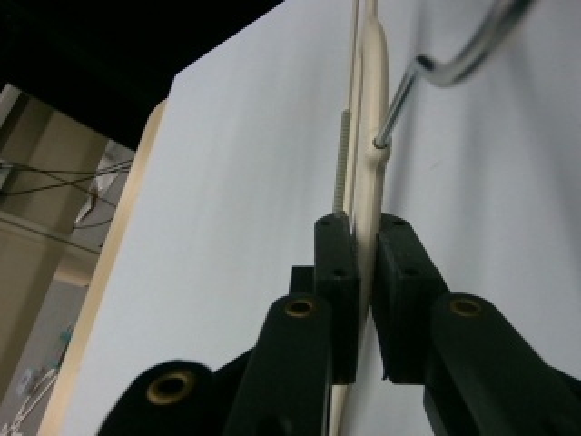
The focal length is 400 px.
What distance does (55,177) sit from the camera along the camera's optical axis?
1.646m

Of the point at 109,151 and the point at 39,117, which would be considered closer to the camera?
the point at 39,117

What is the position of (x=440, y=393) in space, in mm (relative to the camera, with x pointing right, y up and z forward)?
(24, -28, 60)

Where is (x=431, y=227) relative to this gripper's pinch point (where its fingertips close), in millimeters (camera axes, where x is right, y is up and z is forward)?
(58, 2, 101)

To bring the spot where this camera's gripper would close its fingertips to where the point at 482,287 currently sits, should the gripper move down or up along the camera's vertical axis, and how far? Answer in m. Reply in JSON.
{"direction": "down", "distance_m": 0.026}

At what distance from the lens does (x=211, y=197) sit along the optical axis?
380 mm

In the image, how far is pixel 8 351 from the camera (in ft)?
4.859

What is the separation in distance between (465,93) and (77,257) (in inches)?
71.19

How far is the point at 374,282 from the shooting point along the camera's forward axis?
89mm

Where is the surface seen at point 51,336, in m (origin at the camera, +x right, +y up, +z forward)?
(-1.248, -0.626, 2.187)

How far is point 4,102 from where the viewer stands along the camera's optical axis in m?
1.523

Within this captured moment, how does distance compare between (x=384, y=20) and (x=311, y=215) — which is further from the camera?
(x=384, y=20)

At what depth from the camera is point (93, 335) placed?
0.422 m

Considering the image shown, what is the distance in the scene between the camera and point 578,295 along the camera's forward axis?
154 mm

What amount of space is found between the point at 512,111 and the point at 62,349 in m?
2.226

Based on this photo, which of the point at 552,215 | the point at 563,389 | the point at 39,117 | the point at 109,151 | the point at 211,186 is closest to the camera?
the point at 563,389

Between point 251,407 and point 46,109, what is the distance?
6.345 feet

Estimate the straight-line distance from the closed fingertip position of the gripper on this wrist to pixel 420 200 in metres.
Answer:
0.127

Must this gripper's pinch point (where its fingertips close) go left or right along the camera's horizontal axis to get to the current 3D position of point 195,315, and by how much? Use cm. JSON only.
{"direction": "left", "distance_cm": 9.5}

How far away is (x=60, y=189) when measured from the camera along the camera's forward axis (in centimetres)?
166.4

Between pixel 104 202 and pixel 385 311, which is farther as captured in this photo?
pixel 104 202

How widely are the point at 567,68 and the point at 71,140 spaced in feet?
6.115

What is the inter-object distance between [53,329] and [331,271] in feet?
8.371

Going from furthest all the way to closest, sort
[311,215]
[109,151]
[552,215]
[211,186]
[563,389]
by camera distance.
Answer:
[109,151] > [211,186] > [311,215] > [552,215] > [563,389]

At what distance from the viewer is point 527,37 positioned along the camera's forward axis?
0.727 feet

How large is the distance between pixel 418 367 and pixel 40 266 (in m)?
1.806

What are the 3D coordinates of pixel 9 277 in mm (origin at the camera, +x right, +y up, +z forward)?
(-1009, -214, 1518)
